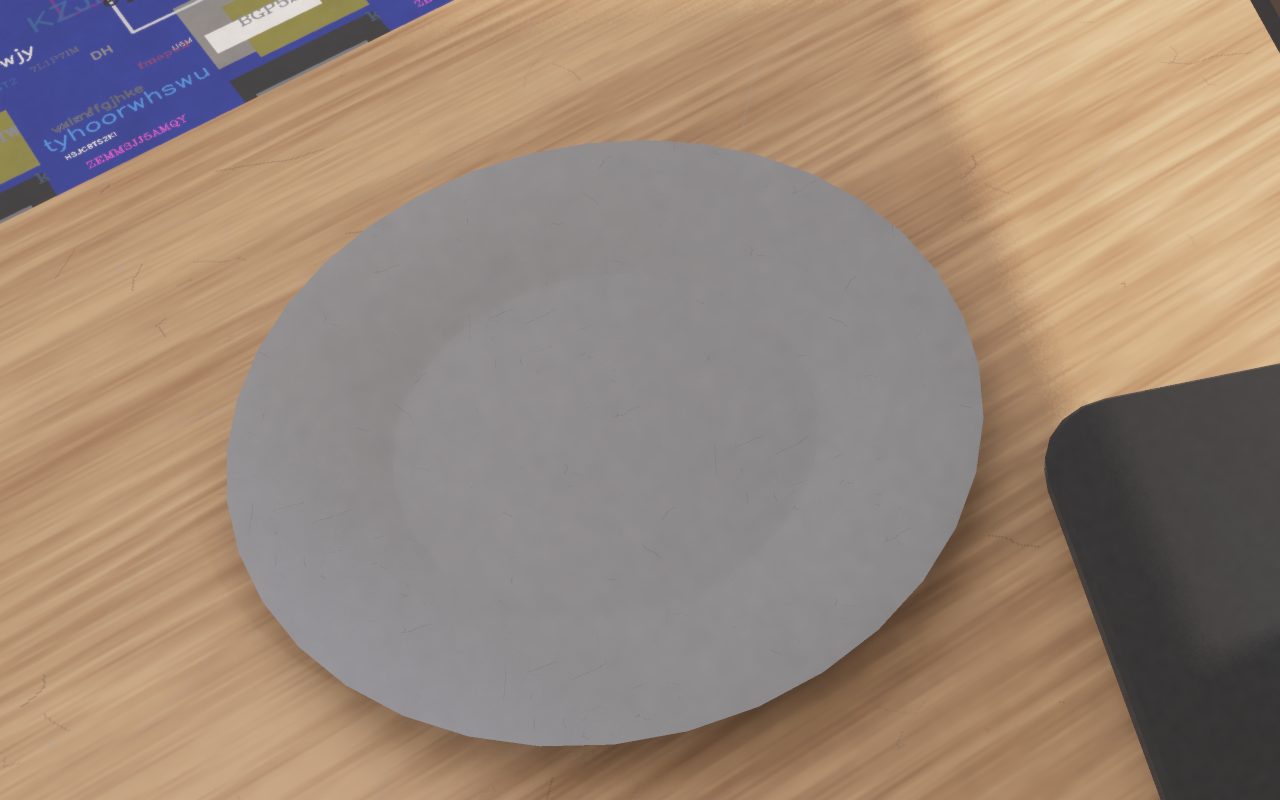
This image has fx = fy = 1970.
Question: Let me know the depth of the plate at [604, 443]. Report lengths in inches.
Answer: Looks like 24.8 in.

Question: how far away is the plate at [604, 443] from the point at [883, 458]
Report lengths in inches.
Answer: I get 3.5 in.

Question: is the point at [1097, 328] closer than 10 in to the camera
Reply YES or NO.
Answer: NO

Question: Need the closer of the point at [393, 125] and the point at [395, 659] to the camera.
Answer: The point at [395, 659] is closer.

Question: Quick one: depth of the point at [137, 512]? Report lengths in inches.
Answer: I'd estimate 25.2 in.

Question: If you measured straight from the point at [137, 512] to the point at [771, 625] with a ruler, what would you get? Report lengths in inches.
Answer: 8.4 in

